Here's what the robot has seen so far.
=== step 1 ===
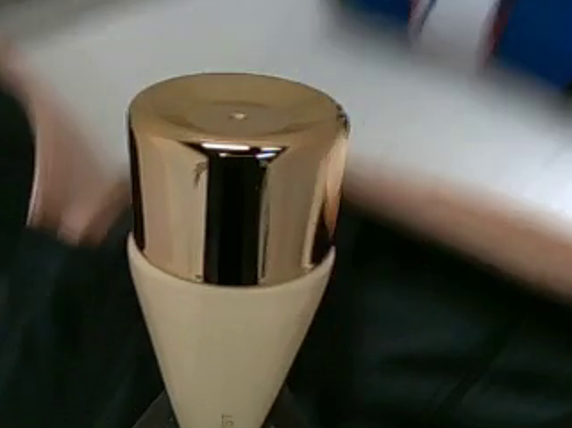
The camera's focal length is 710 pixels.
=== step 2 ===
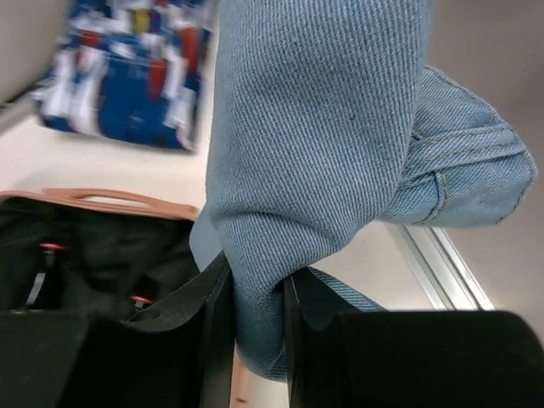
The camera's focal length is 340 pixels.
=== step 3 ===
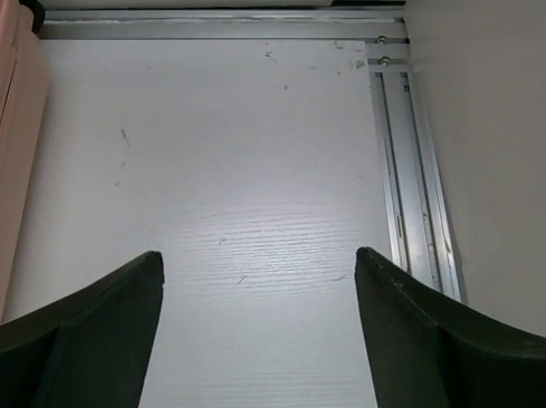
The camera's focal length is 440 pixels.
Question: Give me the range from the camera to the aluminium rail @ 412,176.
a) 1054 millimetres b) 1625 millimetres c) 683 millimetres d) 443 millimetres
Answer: d

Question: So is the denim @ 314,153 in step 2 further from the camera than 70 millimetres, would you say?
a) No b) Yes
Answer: b

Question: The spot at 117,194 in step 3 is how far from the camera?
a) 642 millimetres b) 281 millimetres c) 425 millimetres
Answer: c

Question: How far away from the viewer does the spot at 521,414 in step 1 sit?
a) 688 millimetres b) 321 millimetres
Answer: b

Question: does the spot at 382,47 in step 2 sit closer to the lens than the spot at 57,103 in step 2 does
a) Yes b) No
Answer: a

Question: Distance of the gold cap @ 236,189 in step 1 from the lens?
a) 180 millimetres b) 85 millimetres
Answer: b

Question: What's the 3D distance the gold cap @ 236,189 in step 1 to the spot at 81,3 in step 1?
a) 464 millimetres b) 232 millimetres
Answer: a

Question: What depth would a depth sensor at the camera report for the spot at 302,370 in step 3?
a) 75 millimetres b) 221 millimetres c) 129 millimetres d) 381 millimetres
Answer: d

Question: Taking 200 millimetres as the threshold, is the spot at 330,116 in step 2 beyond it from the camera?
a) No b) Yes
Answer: a

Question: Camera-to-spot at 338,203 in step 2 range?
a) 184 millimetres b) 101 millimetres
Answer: b

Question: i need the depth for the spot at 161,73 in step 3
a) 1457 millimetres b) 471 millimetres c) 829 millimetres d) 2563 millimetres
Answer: b

